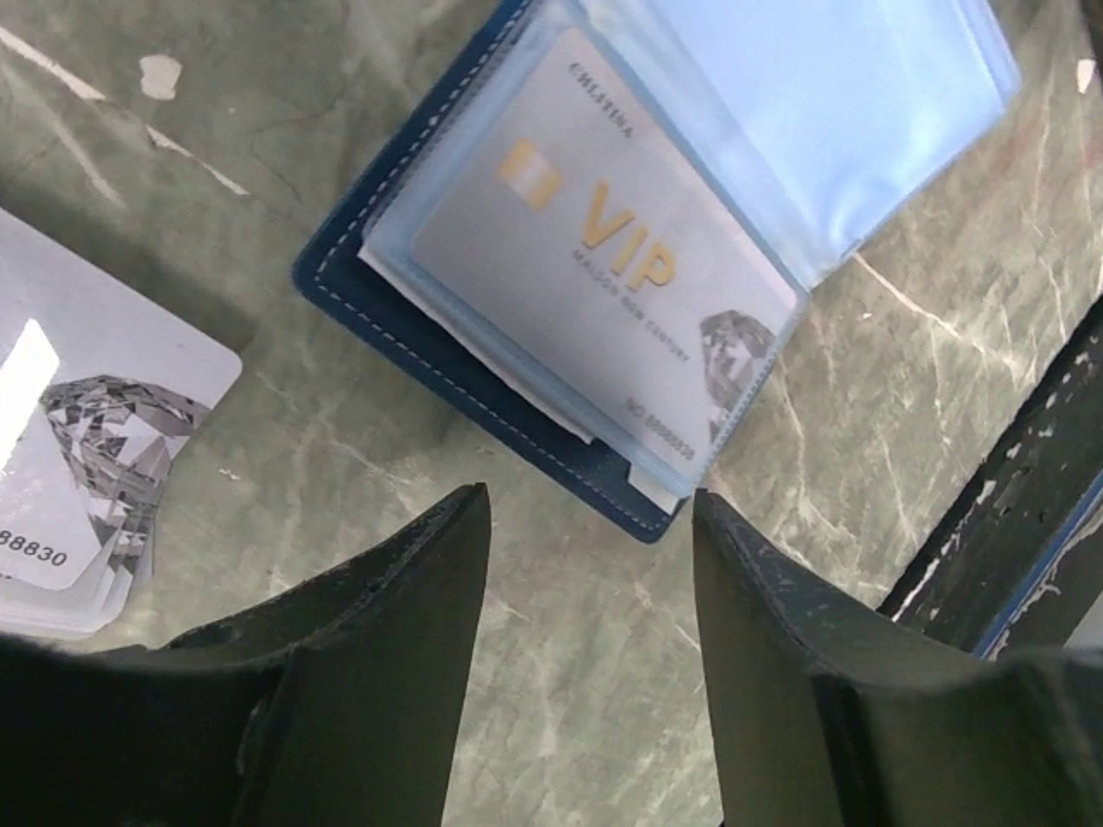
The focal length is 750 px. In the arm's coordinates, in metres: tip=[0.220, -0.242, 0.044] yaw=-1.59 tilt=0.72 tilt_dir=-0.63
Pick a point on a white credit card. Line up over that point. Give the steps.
White credit card: pixel (56, 383)
Where the gripper would land: (560, 478)
Gap right in the picture ≈ -0.087 m
Gap up in the picture ≈ 0.029 m
Picture right, in the arm's axes = (cos(yaw), sin(yaw)) = (cos(-1.59), sin(-1.59)) = (-0.019, -1.000)
Picture up, in the arm's axes = (-sin(yaw), cos(yaw)) = (1.000, -0.019)
Move = gap right × picture right + gap up × picture up = -0.087 × (-0.019, -1.000) + 0.029 × (1.000, -0.019) = (0.031, 0.086) m
Target = tip + move = (0.220, -0.242) + (0.031, 0.086) = (0.251, -0.156) m
Distance to move = √(0.031² + 0.086²) = 0.091 m
Lined up already (within 0.02 m)? 0.091 ≥ 0.02, so no
